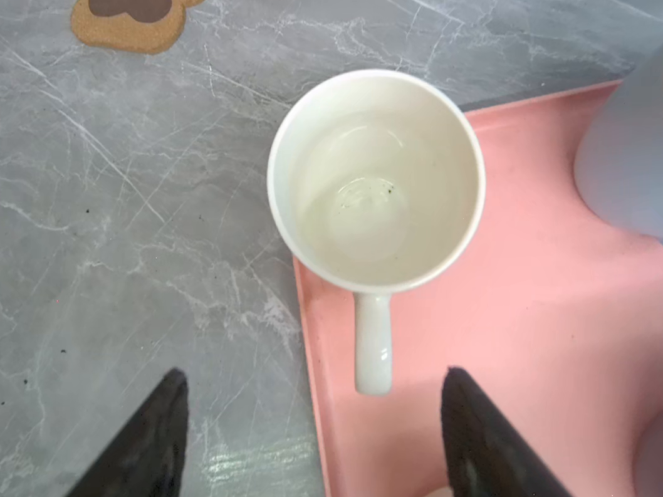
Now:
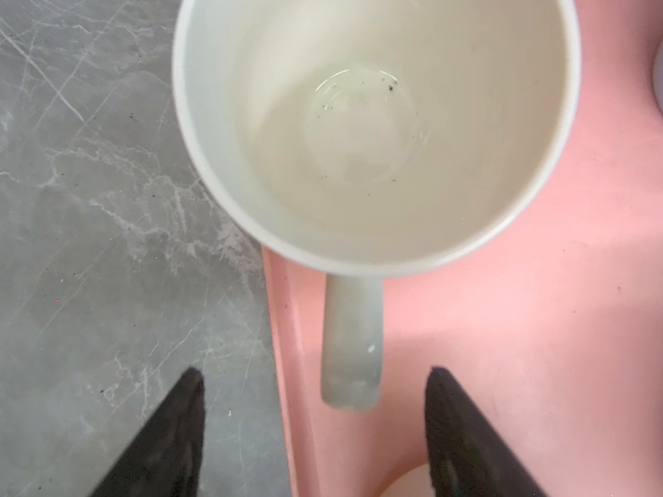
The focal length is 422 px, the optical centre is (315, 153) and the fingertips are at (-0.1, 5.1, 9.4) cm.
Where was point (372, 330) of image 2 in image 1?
[385, 334]
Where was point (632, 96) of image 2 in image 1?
[562, 192]
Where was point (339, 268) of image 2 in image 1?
[363, 290]
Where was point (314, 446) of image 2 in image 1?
[346, 482]
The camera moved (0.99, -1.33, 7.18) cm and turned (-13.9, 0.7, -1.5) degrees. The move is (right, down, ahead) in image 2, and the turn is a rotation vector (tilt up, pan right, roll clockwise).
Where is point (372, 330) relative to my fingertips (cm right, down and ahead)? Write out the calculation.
Match in image 1: (385, 334)
Lens distortion: small
Corrected for the turn = (385, 334) rotated by (13.9, -0.7, 1.5) degrees = (372, 224)
Parallax in y = 224 − 330 = -106 px
Pixels from centre = 224 − 153 = 71 px
Depth = (focal length × move down − pixels from centre × move ahead) ÷ parallax = (422 × (-1.33) − 71 × 7.18) ÷ (-106) = (-561.26 − 509.78) ÷ (-106) = -1071.04 ÷ (-106) = 10.1 cm
Right of the camera ≈ 1.4 cm
Down from the camera ≈ 4.0 cm
From the fingertips = (right, down, depth) − fingertips = (1.4, 4.0, 10.1) − (-0.1, 5.1, 9.4) = (1.5, -1.1, 0.7) cm
Between the fingers? maybe
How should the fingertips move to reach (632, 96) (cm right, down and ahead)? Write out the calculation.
Match in image 1: (562, 192)
Lens distortion: small
Corrected for the turn = (562, 192) rotated by (13.9, -0.7, 1.5) degrees = (557, 96)
Parallax in x = 557 − 632 = -75 px
Pixels from centre = 557 − 315 = 242 px
Depth = (focal length × move right − pixels from centre × move ahead) ÷ parallax = (422 × 0.99 − 242 × 7.18) ÷ (-75) = (417.78 − 1737.56) ÷ (-75) = -1319.78 ÷ (-75) = 17.6 cm
Right of the camera ≈ 13.3 cm
Down from the camera ≈ -2.2 cm
From the fingertips = (right, down, depth) − fingertips = (13.3, -2.2, 17.6) − (-0.1, 5.1, 9.4) = (13.4, -7.3, 8.2) cm
Between the fingers? no
